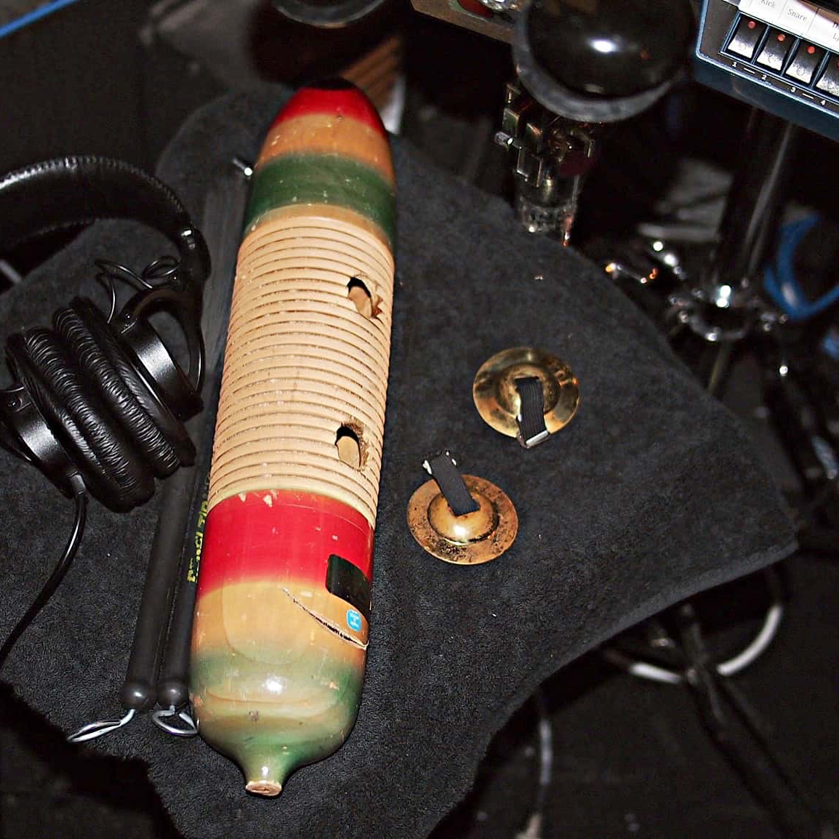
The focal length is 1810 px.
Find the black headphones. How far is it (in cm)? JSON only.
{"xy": [86, 353], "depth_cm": 91.1}
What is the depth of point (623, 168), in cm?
146.1
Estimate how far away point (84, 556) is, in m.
0.97
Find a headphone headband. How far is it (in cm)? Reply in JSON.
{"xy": [32, 219], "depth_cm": 100.1}
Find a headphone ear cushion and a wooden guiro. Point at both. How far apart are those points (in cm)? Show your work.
Headphone ear cushion: at (96, 406), depth: about 91.0 cm
Wooden guiro: at (299, 440), depth: about 90.4 cm
Gap across the image: about 10.3 cm
Depth gap = 91.0 - 90.4 = 0.6 cm
Total distance = sqrt(gap across the image^2 + depth gap^2) = sqrt(10.3^2 + 0.6^2) = 10.3 cm
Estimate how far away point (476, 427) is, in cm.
101.1
